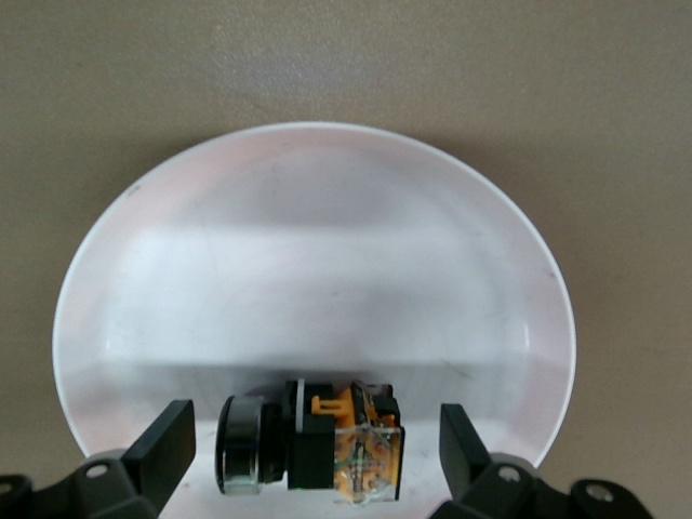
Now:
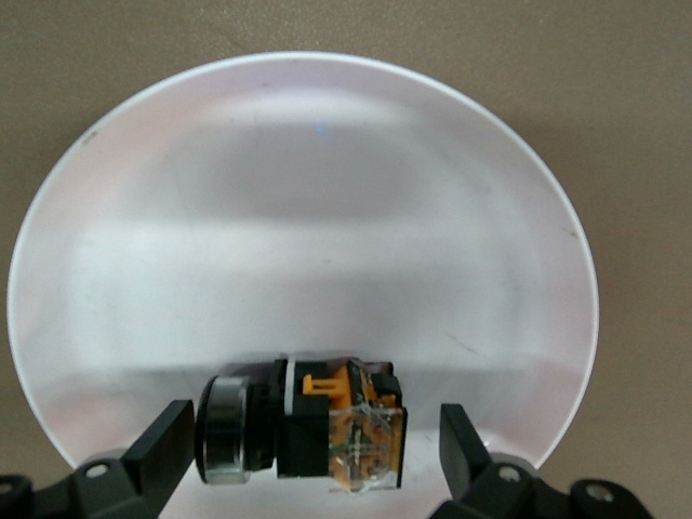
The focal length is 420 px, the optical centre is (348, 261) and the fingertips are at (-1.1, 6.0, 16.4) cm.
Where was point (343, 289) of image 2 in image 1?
[345, 310]
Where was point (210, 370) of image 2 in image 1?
[223, 379]
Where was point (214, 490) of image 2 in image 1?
[230, 500]
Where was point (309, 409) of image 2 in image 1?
[317, 427]
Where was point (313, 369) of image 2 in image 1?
[320, 390]
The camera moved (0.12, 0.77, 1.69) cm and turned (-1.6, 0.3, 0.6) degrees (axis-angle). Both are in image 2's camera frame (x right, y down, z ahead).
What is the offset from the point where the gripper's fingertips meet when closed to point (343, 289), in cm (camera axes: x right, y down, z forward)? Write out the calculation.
In image 1: (345, 310)
Lens distortion: small
Corrected for the turn = (345, 310) rotated by (1.6, -0.3, -0.6) degrees = (343, 298)
Shift in y = 298 - 289 = 9 px, too small to triangulate
Estimated depth ≈ 14.5 cm
Right of the camera = (x - centre x) · depth / focal length = (343 - 348) · 14.5 / 420 = -0.2 cm
Down from the camera = (y - centre y) · depth / focal length = (289 - 261) · 14.5 / 420 = 1.0 cm
From the fingertips = (right, down, depth) - fingertips = (-0.2, 1.0, 14.5) - (-1.1, 6.0, 16.4) = (0.9, -5.0, -1.9) cm
Between the fingers? no
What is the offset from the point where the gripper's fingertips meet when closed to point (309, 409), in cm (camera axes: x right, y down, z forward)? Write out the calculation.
In image 1: (317, 427)
Lens distortion: small
Corrected for the turn = (317, 427) rotated by (1.6, -0.3, -0.6) degrees = (317, 414)
Shift in x = 317 - 309 = 8 px, too small to triangulate
Estimated depth ≈ 13.2 cm
Right of the camera = (x - centre x) · depth / focal length = (309 - 348) · 13.2 / 420 = -1.2 cm
Down from the camera = (y - centre y) · depth / focal length = (409 - 261) · 13.2 / 420 = 4.7 cm
From the fingertips = (right, down, depth) - fingertips = (-1.2, 4.7, 13.2) - (-1.1, 6.0, 16.4) = (-0.1, -1.3, -3.2) cm
Between the fingers? maybe
